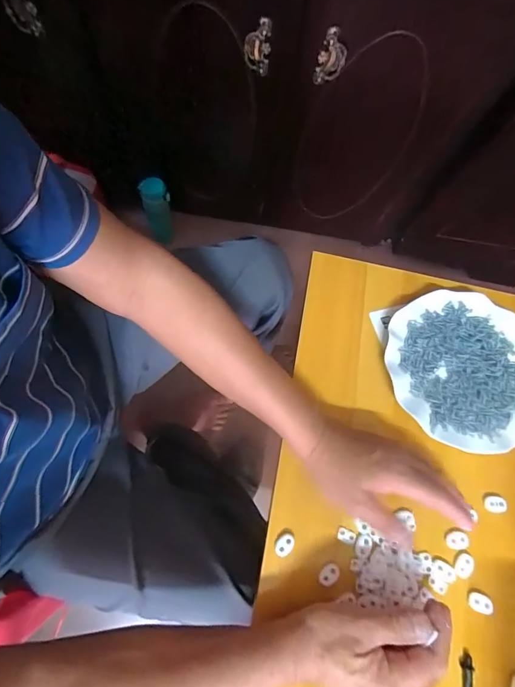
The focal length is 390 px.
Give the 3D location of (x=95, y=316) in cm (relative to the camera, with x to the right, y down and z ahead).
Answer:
(-21.7, -3.9, 49.3)

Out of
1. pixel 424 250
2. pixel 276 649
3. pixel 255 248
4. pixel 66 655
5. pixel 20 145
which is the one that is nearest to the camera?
pixel 20 145

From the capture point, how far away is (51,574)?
1.484ft

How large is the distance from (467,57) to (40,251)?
703mm

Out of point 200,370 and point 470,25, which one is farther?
point 470,25

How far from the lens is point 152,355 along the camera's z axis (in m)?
0.539

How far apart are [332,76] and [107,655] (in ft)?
2.465

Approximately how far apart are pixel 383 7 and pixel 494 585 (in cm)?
71.0

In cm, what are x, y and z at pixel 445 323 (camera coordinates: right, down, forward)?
(22.6, -2.9, 49.0)

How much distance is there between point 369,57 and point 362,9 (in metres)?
0.068

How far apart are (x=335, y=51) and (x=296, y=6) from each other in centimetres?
8.4

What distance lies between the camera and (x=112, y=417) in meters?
0.491

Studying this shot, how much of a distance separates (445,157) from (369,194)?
0.165 metres

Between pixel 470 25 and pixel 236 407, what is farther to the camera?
pixel 236 407

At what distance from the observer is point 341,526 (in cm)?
43.8

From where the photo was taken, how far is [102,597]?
1.547ft

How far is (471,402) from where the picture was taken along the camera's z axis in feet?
1.543

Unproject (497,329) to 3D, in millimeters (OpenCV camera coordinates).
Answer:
(289, -21, 497)

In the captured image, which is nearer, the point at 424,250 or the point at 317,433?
the point at 317,433

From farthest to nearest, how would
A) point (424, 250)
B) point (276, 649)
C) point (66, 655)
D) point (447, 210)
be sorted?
point (424, 250) → point (447, 210) → point (276, 649) → point (66, 655)

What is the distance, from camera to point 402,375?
0.467 m

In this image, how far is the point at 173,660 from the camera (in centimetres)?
34.3

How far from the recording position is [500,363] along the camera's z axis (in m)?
0.485
